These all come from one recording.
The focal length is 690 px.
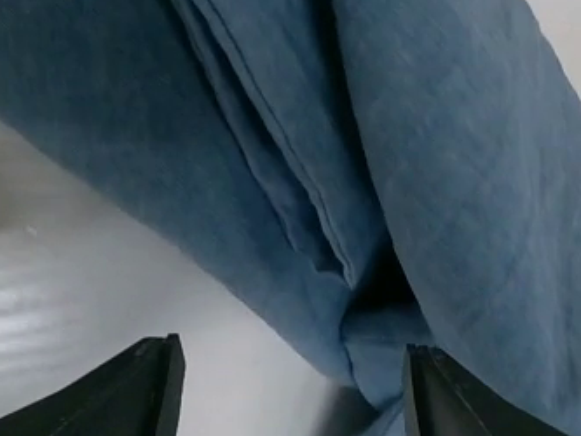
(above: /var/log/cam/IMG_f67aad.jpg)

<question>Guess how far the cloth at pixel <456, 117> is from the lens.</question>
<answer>6.0 inches</answer>
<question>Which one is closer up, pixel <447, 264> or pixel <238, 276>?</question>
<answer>pixel <447, 264></answer>
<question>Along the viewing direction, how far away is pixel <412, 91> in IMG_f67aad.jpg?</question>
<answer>6.0 inches</answer>
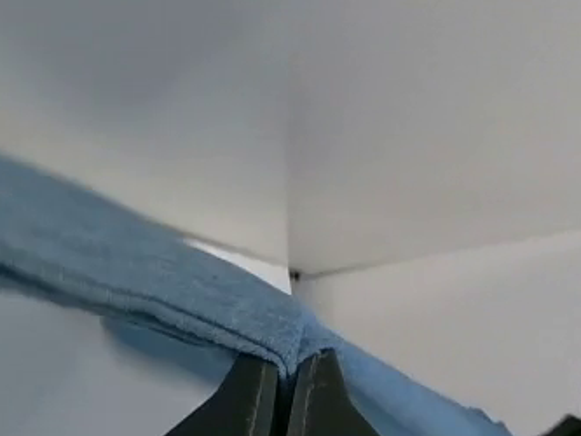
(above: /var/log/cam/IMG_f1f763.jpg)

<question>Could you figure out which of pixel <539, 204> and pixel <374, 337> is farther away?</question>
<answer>pixel <374, 337></answer>
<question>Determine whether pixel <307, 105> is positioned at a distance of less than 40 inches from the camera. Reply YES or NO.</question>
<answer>YES</answer>
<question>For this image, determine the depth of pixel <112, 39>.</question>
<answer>15.3 inches</answer>
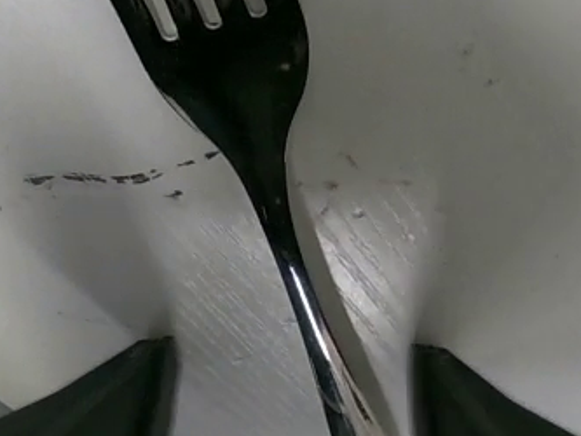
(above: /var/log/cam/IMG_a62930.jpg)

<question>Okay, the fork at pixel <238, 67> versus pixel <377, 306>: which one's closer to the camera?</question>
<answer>the fork at pixel <238, 67></answer>
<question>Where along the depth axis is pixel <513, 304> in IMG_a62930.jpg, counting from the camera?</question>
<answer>5.4 inches</answer>
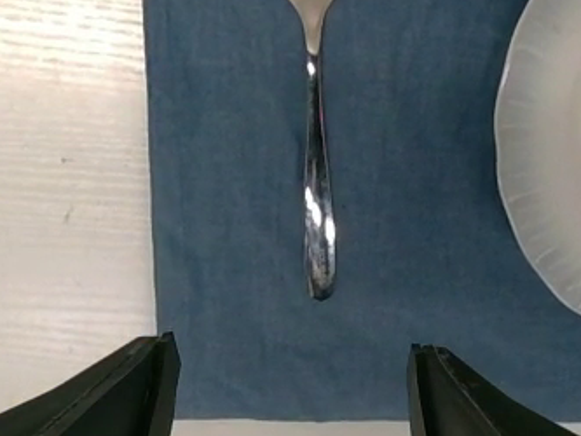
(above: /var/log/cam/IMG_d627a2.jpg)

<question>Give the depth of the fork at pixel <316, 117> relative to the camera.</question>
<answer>12.0 inches</answer>
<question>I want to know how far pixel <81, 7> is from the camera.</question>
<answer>11.8 inches</answer>
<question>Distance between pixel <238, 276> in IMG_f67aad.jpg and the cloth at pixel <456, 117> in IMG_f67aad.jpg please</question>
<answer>3.0 inches</answer>
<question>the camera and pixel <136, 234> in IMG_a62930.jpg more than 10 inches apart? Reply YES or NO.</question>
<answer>NO</answer>
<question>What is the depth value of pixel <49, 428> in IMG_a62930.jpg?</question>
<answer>3.7 inches</answer>
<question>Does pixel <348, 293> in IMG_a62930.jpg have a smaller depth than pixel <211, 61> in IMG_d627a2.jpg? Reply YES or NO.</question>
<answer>YES</answer>
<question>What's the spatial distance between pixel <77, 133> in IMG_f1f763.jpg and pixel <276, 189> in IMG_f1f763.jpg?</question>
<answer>8.3 inches</answer>
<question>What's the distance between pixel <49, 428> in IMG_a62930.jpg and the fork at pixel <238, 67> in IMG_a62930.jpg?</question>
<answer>2.4 inches</answer>
